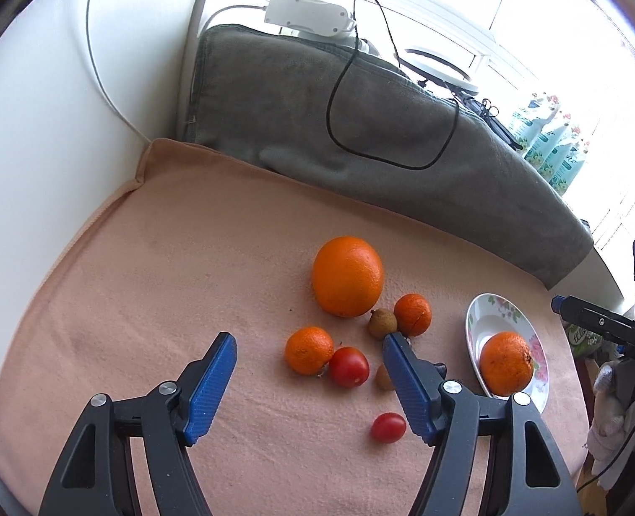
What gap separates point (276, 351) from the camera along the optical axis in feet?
0.612

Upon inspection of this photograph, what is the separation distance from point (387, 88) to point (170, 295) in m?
0.303

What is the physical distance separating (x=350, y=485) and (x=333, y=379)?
8.6 cm

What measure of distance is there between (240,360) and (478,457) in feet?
0.800

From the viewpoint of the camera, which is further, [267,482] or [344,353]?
[344,353]

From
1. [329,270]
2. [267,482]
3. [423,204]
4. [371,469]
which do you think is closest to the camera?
[267,482]

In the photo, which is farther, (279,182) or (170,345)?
(279,182)

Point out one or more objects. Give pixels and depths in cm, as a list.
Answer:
- small cherry tomato (388,427): 15.0 cm
- red tomato (348,366): 17.5 cm
- flowered plate (495,321): 27.7 cm
- small mandarin (308,350): 16.9 cm
- brown longan (382,324): 21.5 cm
- rough-skinned tangerine (506,363): 18.1 cm

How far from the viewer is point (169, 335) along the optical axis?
16.3 cm

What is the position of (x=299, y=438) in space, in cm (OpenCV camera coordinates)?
(-1.2, 12.3, 14.4)

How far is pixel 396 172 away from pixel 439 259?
13.8 cm

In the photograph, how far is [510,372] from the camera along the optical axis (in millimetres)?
176

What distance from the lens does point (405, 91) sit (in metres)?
0.238

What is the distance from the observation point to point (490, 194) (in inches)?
12.02

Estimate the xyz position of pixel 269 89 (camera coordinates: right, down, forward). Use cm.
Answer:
(-5.6, -20.7, 26.3)

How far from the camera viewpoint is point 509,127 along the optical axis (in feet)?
1.363

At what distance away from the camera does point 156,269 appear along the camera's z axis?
19.6 centimetres

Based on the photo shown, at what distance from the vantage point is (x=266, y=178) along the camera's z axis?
32.7 centimetres
